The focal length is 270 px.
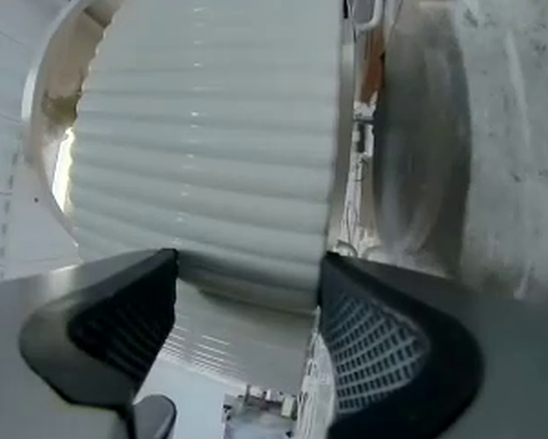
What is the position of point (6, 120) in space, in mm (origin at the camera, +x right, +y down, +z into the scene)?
(-2487, -716, 1770)

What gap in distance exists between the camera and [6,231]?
2.100 m

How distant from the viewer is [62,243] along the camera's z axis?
2885 mm

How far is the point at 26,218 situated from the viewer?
7.019ft

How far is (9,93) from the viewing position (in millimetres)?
1701

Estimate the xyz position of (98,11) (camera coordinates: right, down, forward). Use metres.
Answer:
(-0.279, -0.308, 0.294)

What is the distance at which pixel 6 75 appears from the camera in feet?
5.216

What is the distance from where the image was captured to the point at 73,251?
3078 millimetres

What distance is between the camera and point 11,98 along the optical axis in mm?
1739

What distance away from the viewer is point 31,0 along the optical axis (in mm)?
1459

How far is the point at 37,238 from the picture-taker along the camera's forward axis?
247.9cm

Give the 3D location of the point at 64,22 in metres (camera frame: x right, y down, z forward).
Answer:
(-0.298, -0.255, 0.252)
